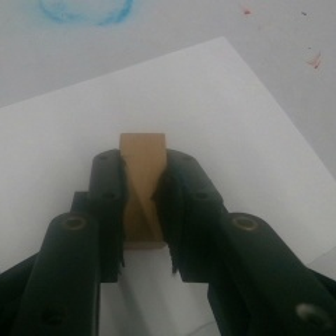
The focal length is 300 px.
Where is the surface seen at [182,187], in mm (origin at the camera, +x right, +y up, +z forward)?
(4, -5, 84)

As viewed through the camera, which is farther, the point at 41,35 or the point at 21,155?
the point at 41,35

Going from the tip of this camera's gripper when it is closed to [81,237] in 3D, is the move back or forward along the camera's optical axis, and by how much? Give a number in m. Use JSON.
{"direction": "back", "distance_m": 0.046}

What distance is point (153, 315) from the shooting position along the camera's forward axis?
0.101 m

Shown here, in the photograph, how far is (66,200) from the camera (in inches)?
4.32

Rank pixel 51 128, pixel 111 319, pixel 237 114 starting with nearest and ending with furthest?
1. pixel 111 319
2. pixel 51 128
3. pixel 237 114

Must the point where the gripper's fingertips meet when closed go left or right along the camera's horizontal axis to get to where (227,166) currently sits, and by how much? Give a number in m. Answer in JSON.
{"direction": "right", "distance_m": 0.034}

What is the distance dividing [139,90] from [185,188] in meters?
0.068

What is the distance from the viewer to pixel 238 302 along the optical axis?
0.065 meters

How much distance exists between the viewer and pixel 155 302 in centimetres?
10.3

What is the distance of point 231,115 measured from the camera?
0.462 ft

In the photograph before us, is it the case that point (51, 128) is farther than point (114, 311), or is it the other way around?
point (51, 128)

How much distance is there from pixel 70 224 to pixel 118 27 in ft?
0.373

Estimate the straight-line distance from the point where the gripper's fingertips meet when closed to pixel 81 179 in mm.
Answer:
23

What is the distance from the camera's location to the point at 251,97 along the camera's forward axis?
14.7 cm

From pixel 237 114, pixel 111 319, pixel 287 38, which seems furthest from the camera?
pixel 287 38

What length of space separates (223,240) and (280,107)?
96 mm

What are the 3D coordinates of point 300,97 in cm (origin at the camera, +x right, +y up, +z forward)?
(6.0, 3.3, 15.3)

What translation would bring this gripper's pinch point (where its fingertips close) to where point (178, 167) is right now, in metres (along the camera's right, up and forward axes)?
(0.013, 0.009, -0.019)

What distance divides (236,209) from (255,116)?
45mm

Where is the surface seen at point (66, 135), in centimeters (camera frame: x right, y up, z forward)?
(-4.2, 1.4, 12.0)

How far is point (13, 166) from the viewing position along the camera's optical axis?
11.0 centimetres

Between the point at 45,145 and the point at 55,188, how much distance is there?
0.063ft

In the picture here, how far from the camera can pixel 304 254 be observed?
12.2cm

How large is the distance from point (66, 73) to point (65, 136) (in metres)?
0.032

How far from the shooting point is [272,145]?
13.9 centimetres
